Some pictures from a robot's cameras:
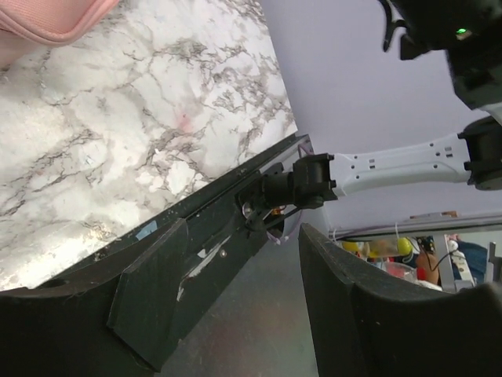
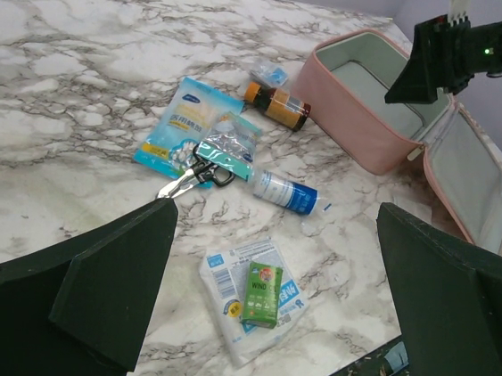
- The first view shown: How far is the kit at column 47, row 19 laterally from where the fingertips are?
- Left by 12.8 cm
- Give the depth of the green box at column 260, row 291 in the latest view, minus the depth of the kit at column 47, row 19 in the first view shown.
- 14.5 cm
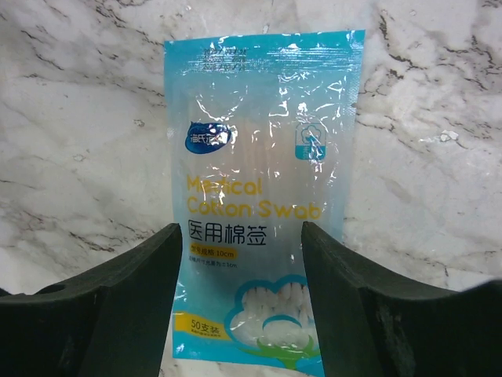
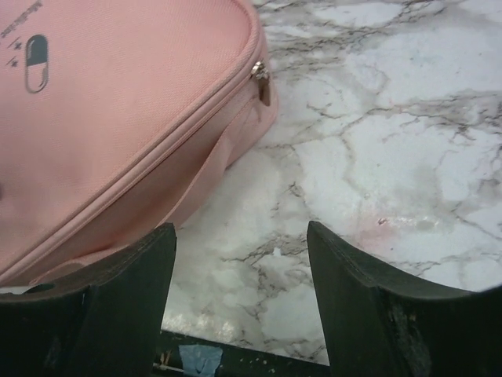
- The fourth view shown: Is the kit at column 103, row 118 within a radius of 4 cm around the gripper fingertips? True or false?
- False
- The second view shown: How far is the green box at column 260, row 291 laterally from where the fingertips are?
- Left by 2.0 cm
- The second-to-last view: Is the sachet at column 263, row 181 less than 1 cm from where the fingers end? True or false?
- False
